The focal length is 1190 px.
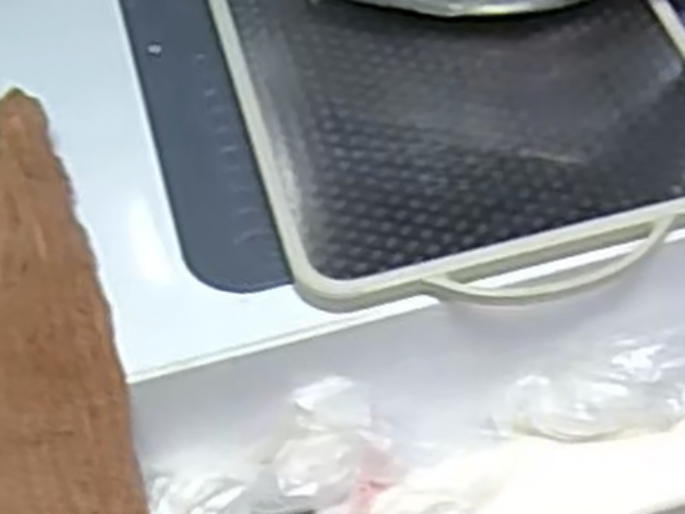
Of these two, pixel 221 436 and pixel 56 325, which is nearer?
pixel 56 325

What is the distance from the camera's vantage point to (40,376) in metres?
0.561

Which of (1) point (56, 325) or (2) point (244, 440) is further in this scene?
(2) point (244, 440)

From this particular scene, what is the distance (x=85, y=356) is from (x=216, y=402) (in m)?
0.108

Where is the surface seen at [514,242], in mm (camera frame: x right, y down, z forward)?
(84, -7, 581)

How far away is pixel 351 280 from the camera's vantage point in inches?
22.45

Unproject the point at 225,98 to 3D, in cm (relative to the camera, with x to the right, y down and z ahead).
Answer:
(-6.3, -8.6, 66.8)

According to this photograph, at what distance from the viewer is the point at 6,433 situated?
55.5cm

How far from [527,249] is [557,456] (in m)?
0.131

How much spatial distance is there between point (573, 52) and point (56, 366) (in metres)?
0.323

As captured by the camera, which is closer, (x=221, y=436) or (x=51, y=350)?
(x=51, y=350)

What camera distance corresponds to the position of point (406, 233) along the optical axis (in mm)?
589

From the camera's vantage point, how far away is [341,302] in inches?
22.50

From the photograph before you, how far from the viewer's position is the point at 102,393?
1.840 ft

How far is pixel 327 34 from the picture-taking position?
2.259 feet

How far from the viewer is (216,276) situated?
59.9 centimetres

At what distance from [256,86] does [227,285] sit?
12.6cm

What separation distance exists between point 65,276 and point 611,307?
29.0cm

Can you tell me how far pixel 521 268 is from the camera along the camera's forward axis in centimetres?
58.2

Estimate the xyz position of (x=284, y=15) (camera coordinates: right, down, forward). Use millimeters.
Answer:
(-32, -137, 702)

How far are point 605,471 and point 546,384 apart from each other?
0.058 meters
